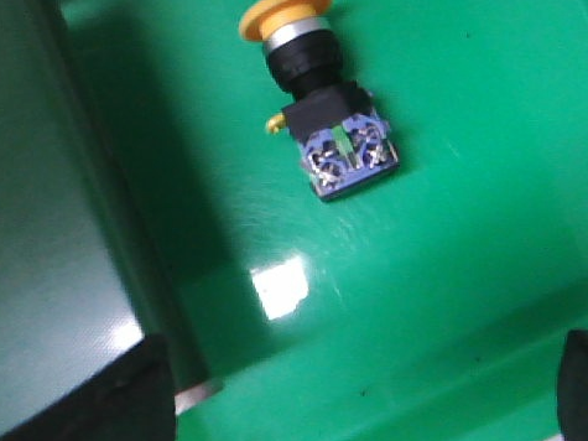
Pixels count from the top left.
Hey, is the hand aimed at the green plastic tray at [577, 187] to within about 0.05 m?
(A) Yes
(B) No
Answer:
B
